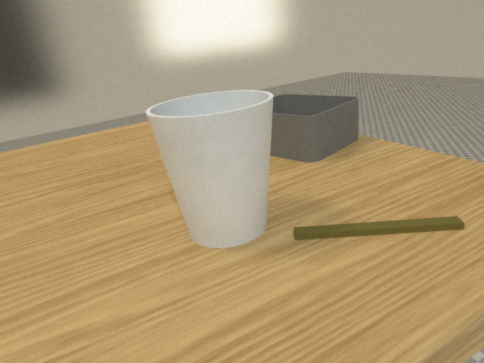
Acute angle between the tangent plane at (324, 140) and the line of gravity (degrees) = 0
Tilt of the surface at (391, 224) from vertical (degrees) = 88
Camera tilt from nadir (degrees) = 68
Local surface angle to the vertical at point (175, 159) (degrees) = 8
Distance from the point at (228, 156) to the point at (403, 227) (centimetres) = 13.2
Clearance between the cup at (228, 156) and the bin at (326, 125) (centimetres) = 11.4
